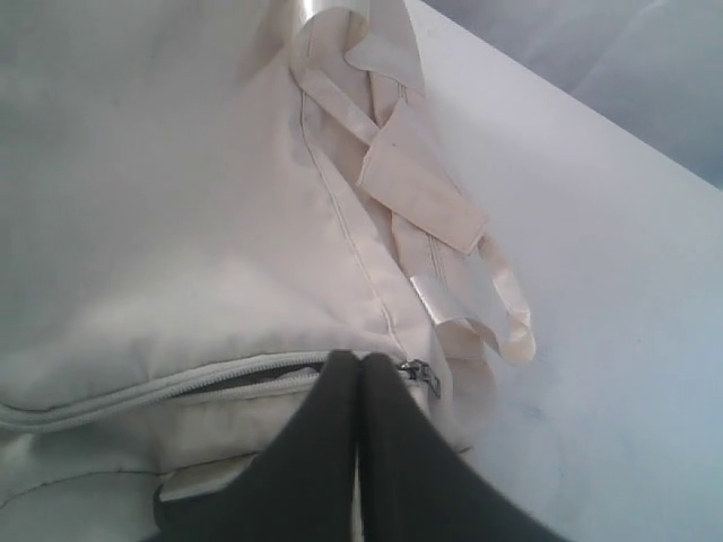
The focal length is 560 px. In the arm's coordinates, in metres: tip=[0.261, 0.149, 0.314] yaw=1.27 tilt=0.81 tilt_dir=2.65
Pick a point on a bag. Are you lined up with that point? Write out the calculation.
Bag: pixel (232, 203)
Where the gripper would land if lowered vertically: (259, 475)
Error right in the image ≈ -0.038 m
Error up in the image ≈ 0.152 m
Image right, in the arm's axes = (cos(yaw), sin(yaw)) = (cos(1.27), sin(1.27)) = (0.296, 0.955)
Image up, in the arm's axes = (-sin(yaw), cos(yaw)) = (-0.955, 0.296)
Move = error right × image right + error up × image up = -0.038 × (0.296, 0.955) + 0.152 × (-0.955, 0.296) = (-0.156, 0.009) m
New position = tip + move = (0.261, 0.149) + (-0.156, 0.009) = (0.105, 0.158) m
Distance to move = √((-0.156)² + 0.009²) = 0.156 m
Lined up (within 0.02 m)? 0.156 ≥ 0.02, so no
